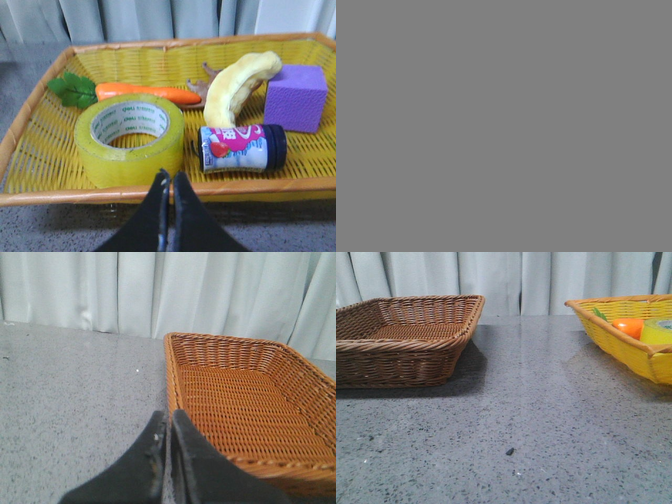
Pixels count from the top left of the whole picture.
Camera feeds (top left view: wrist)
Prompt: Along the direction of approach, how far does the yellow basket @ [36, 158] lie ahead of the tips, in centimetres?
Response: 12.8 centimetres

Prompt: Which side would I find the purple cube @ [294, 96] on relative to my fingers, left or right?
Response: Right

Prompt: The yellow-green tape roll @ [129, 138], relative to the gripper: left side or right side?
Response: Left

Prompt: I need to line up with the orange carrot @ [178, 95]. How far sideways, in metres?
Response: Right: 0.014 metres

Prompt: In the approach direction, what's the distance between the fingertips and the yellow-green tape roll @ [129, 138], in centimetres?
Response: 19.6 centimetres

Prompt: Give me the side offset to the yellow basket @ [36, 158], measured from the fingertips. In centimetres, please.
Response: Left: 12.9 centimetres

